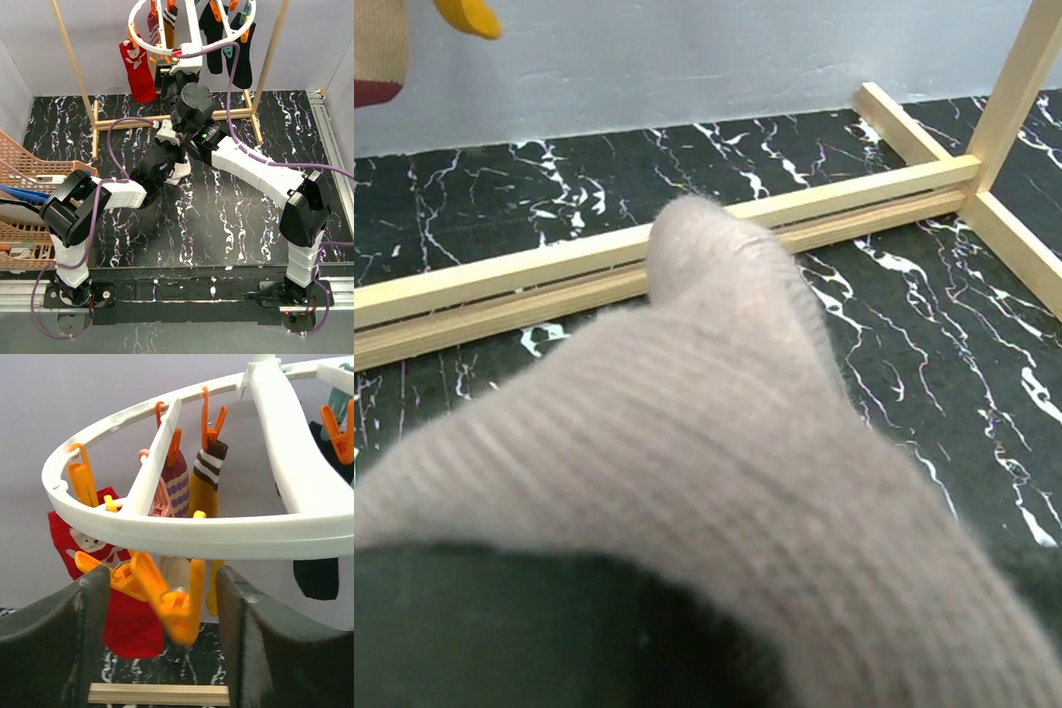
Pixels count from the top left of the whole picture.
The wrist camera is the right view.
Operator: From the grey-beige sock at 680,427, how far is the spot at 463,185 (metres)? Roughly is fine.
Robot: 0.40 m.
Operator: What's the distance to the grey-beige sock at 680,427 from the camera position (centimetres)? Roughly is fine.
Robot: 7 cm.
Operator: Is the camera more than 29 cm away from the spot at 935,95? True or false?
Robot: True.
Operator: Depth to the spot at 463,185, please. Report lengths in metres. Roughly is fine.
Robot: 0.42 m.
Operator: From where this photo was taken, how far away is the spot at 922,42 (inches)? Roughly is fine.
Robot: 20 in.
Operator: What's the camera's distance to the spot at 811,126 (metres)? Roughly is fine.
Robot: 0.50 m.
